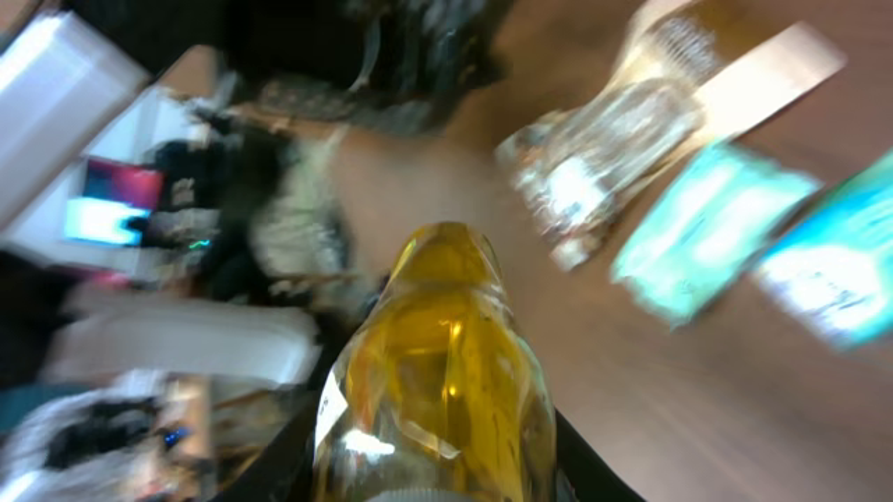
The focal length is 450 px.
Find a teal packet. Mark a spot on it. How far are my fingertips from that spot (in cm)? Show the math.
Where the fingertips would meet: pixel (441, 414), depth: about 9.5 cm
Teal packet: pixel (733, 195), depth: about 29.0 cm
Ahead = object depth - fingertip depth = 29.0 - 9.5 = 19.5 cm
Right of the fingertips: about 18.8 cm
Down from the fingertips: about -6.9 cm
Straight-line distance = sqrt(ahead^2 + right^2 + down^2) = sqrt(19.5^2 + 18.8^2 + (-6.9)^2) = 28.0 cm
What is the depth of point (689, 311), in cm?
30.7
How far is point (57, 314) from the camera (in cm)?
32.1
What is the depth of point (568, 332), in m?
0.41
